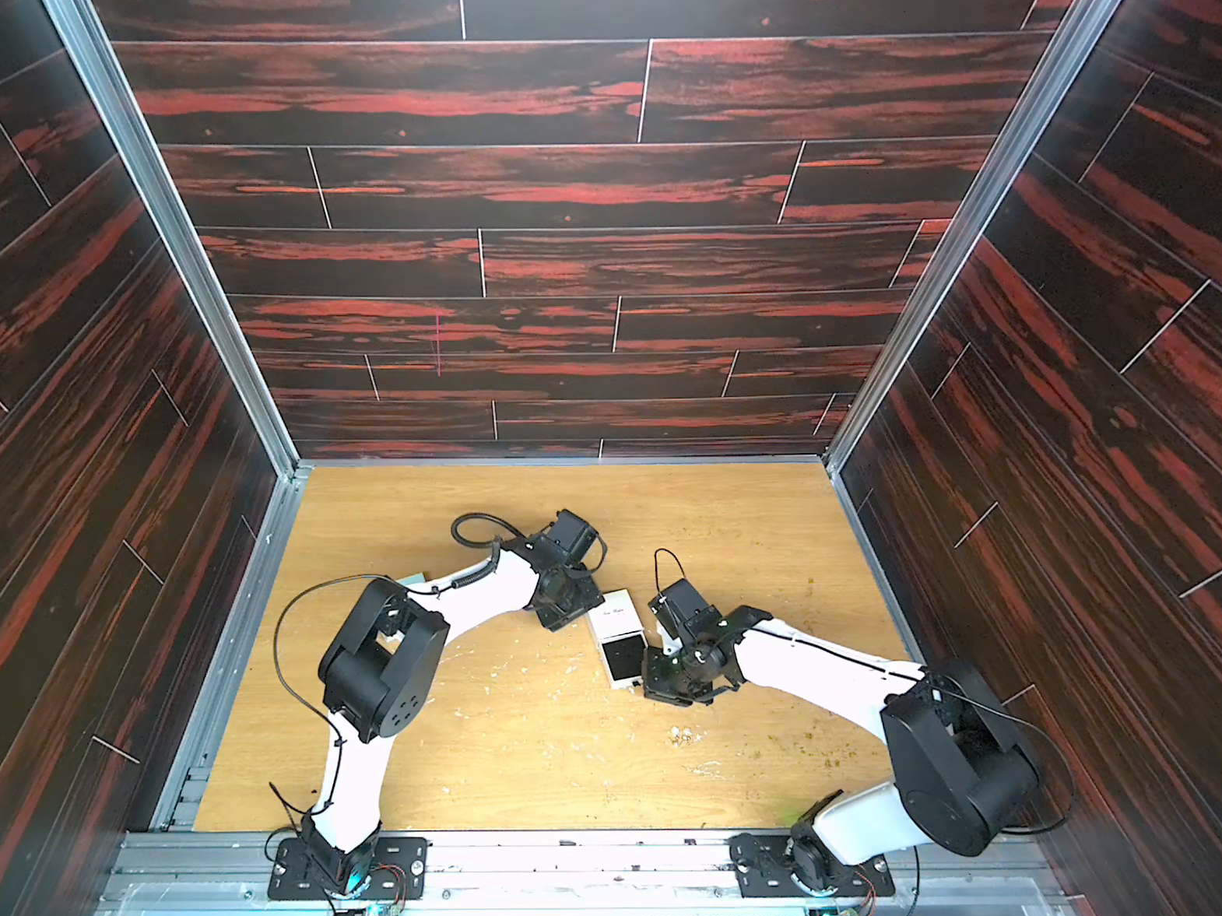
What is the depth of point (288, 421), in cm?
117.7
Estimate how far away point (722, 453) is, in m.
1.24
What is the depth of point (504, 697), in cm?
90.7
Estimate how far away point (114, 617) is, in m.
0.76
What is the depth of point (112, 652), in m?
0.75
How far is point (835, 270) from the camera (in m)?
0.91
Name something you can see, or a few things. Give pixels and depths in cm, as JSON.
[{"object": "aluminium front rail", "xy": [591, 882], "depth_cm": 74.9}]
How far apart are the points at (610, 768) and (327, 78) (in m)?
1.00
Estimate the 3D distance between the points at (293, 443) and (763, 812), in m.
1.09
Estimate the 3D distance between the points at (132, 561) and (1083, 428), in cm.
123.8
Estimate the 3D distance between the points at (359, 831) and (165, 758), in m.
0.43
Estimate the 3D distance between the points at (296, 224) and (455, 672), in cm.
73.9
